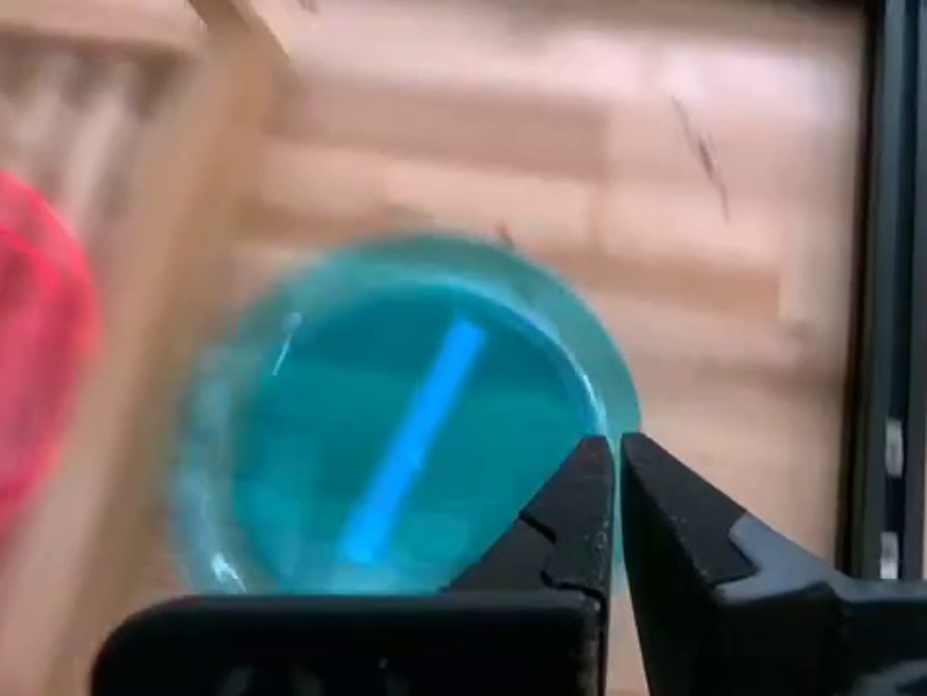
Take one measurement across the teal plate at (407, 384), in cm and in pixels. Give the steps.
Physical span ≈ 16.8 cm
Edges: (185, 575), (557, 279)
Span in the image = √((557 − 185)² + (575 − 279)²) = 475 px
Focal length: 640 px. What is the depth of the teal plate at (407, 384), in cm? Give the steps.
Depth = focal length × physical span / span in the image = 640 × 16.8 / 475 = 22.6 cm
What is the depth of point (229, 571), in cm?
21.9
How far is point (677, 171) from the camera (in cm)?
25.3
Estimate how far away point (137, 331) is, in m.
0.226
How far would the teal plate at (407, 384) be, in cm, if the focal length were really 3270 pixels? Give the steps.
Depth = focal length × physical span / span in the image = 3270 × 16.8 / 475 = 115.7 cm
